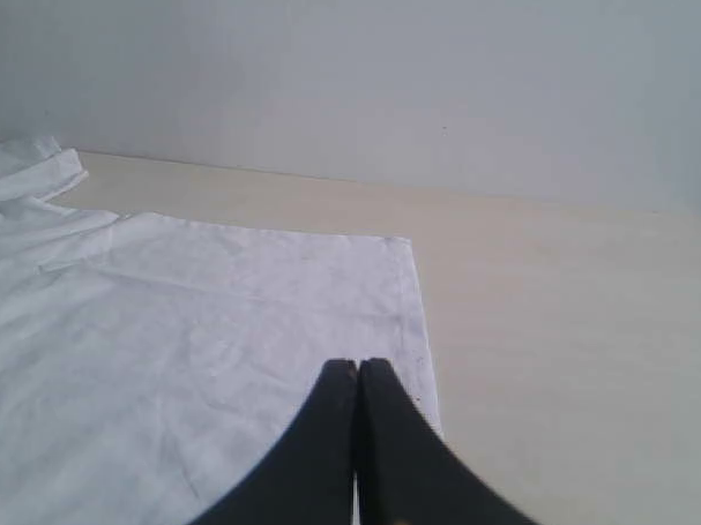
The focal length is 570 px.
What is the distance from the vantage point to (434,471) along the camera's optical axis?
77 mm

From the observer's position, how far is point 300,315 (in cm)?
44.9

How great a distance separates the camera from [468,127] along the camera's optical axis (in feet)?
2.084

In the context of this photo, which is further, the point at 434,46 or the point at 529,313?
the point at 434,46

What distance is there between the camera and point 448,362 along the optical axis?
1.381ft

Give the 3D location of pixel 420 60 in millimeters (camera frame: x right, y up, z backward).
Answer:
(74, 213, -595)

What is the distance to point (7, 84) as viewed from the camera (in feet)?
2.088

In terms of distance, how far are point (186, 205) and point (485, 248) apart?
308 mm

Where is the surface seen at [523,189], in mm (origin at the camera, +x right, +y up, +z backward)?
(207, 87, -677)

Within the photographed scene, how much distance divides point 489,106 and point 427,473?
1.954 feet

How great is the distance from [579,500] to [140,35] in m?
0.578

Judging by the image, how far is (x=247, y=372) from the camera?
1.288 feet

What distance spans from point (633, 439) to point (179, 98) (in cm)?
54.4

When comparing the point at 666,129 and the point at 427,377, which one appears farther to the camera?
the point at 666,129

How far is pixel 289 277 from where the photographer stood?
493mm

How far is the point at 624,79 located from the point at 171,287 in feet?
1.636

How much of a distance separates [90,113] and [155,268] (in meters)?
0.275

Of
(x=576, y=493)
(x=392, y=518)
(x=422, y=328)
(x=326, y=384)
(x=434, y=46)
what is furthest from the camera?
(x=434, y=46)

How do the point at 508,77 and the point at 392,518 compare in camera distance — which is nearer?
the point at 392,518

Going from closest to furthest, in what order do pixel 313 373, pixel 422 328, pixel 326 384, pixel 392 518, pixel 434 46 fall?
pixel 392 518 < pixel 326 384 < pixel 313 373 < pixel 422 328 < pixel 434 46

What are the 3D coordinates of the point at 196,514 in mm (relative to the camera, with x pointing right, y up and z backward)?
(-80, -130, -303)

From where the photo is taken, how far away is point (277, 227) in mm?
566

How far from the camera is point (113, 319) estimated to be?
0.423 m
